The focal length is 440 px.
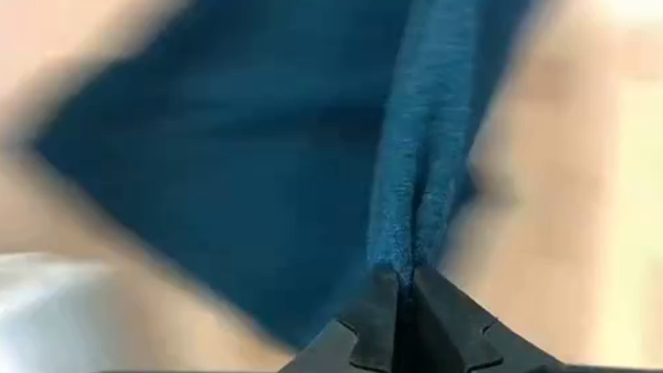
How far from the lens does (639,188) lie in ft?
0.896

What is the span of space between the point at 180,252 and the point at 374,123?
0.112 m

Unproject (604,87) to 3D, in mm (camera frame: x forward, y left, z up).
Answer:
(281, -182, 66)

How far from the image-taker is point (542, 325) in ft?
0.769

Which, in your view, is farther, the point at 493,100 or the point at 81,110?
the point at 493,100

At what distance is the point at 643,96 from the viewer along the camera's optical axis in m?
0.289

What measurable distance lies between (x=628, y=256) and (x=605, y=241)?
20 mm

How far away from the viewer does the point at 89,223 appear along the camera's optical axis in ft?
0.615

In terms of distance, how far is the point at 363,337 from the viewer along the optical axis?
6.7cm

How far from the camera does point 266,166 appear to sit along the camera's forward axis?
8.31 inches

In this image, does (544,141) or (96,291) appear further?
(544,141)

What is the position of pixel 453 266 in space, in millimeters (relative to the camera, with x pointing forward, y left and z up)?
(227, -65, -43)

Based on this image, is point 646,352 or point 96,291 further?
point 646,352

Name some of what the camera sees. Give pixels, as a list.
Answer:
- navy garment [405,242]

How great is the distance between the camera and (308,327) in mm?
200

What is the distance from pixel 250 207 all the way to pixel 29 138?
93 mm

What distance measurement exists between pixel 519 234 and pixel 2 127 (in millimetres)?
251

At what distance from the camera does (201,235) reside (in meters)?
0.198
